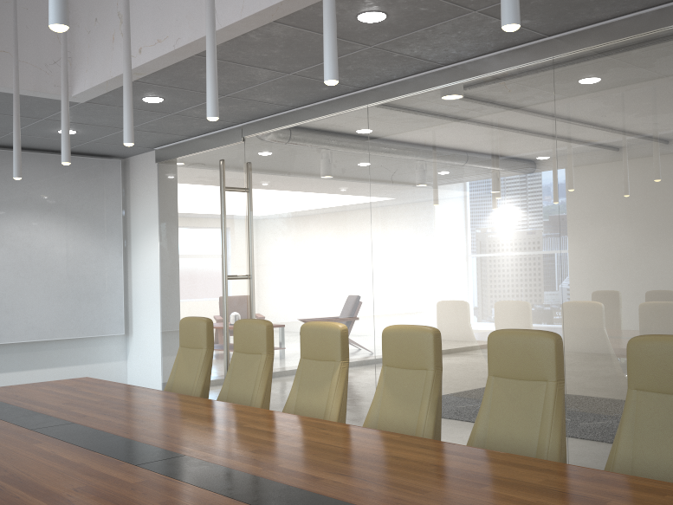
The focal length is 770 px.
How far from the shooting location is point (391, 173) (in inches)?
283

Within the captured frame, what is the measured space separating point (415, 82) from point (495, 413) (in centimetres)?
368

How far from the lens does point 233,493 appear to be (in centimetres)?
294

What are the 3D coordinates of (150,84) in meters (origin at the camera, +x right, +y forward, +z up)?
(-1.69, 6.92, 1.52)

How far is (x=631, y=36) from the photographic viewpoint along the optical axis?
5473 millimetres

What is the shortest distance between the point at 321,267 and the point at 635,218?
131 inches

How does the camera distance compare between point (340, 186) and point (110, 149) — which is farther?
point (110, 149)

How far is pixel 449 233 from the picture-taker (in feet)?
21.9

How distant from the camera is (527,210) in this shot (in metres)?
6.10

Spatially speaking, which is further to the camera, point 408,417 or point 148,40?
point 148,40

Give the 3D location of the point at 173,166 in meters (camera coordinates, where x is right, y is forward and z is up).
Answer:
(-2.13, 10.00, 1.12)

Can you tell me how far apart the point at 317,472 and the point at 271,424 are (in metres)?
1.10

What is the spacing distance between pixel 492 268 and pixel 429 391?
2115mm

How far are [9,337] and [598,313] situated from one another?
7.29 metres

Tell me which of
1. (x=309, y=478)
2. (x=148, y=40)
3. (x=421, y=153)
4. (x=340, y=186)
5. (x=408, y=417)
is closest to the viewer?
(x=309, y=478)

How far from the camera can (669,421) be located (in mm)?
3477

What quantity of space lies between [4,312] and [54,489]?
23.9ft

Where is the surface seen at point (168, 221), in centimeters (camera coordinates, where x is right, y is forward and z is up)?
(-222, 1009, 41)

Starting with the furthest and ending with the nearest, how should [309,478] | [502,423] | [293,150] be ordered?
[293,150]
[502,423]
[309,478]

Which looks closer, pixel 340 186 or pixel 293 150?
pixel 340 186

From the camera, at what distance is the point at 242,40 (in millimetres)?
5742

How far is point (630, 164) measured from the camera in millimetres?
5497

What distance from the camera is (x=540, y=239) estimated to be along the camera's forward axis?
19.8 ft
